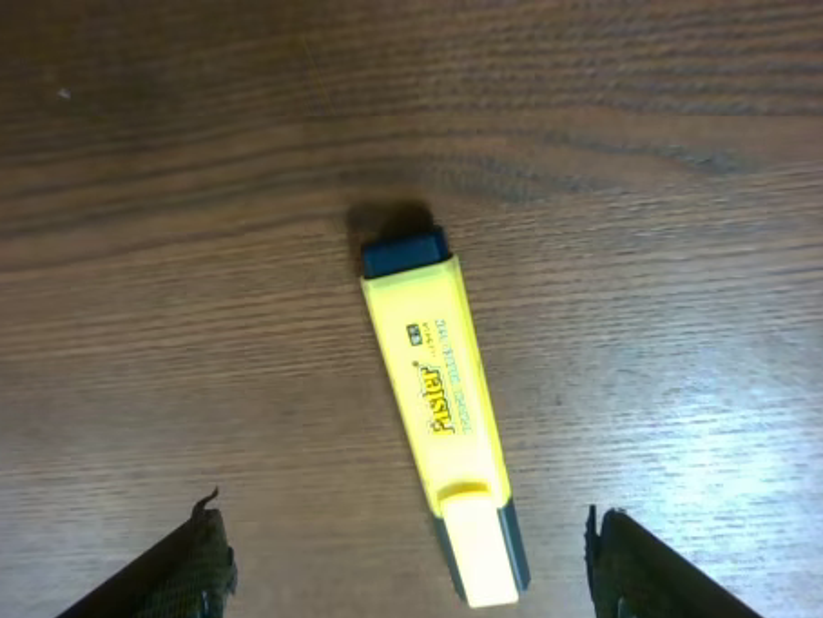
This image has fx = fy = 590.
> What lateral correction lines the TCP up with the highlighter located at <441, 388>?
0.3 inches right
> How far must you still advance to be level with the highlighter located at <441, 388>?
About 2.5 inches
